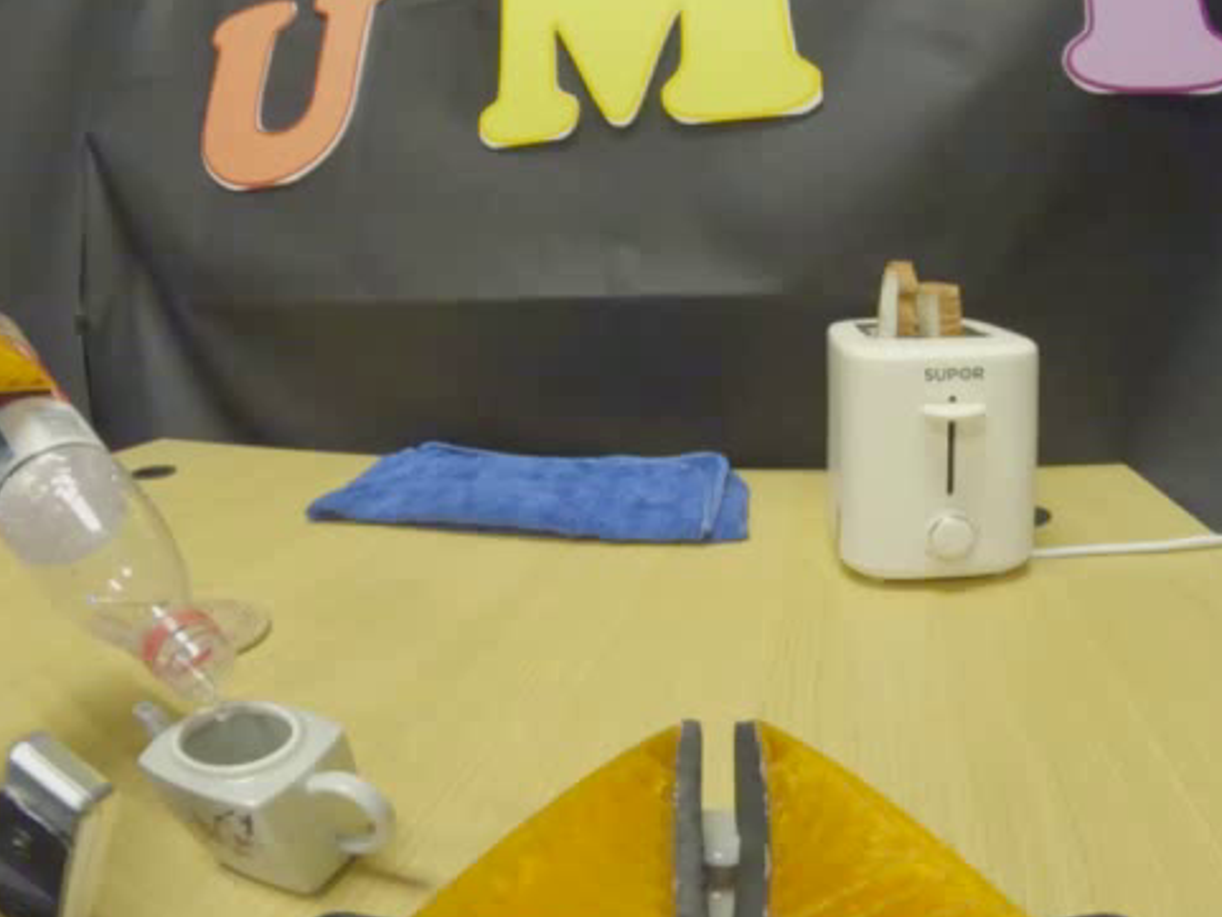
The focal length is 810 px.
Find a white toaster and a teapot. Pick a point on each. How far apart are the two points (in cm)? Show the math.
White toaster: at (931, 443), depth ≈ 45.5 cm
Teapot: at (260, 783), depth ≈ 17.5 cm
Offset in the image plane ≈ 26.7 cm
Depth offset = 45.5 − 17.5 = 28.0 cm
Distance = √(offset in the image plane² + depth offset²) = √(26.7² + 28.0²) = 38.7 cm
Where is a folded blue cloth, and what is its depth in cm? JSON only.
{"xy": [534, 488], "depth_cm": 63.1}
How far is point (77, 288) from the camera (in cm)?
92.0
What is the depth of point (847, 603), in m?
0.45
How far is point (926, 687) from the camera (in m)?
0.34
